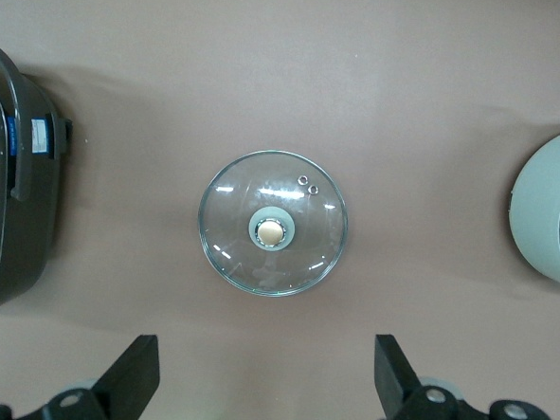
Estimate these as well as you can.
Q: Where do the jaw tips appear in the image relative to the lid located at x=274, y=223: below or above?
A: Below.
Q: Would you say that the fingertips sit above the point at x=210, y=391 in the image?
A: Yes.
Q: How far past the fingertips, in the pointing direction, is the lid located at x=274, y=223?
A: 37.9 centimeters forward.
